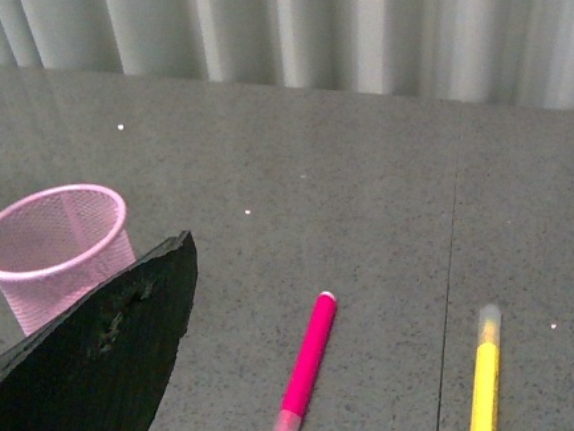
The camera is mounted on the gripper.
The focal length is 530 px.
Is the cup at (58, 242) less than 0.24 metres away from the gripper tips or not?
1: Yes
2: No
2
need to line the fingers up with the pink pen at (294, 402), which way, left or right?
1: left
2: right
1
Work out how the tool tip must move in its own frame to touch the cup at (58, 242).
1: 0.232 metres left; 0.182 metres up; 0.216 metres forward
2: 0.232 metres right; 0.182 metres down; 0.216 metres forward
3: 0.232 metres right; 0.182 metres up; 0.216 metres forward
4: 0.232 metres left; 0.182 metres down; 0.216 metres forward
4
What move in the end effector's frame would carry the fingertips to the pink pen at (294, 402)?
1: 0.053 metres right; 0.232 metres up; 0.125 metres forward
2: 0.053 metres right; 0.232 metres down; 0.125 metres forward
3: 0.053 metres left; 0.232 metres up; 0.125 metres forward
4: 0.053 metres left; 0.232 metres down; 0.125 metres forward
4
